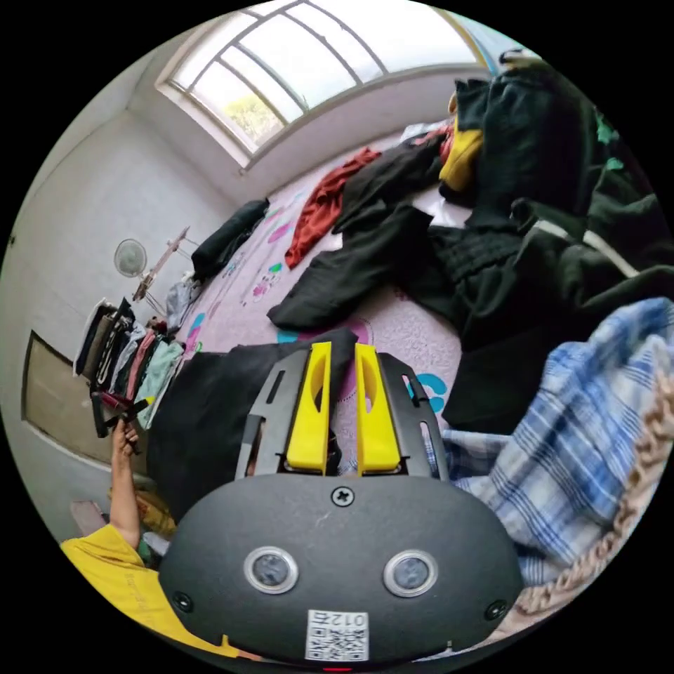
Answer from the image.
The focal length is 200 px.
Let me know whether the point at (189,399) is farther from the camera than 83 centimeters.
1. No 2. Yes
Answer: 1
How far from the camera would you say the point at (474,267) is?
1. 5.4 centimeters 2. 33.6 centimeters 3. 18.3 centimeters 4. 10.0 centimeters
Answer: 3
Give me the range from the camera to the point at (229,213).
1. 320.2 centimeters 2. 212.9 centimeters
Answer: 2
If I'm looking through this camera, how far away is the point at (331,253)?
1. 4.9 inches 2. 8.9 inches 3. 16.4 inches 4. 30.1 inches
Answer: 3
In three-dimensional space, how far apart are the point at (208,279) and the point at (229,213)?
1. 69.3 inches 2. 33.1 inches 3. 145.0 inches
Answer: 1
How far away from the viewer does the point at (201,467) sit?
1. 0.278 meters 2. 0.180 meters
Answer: 1
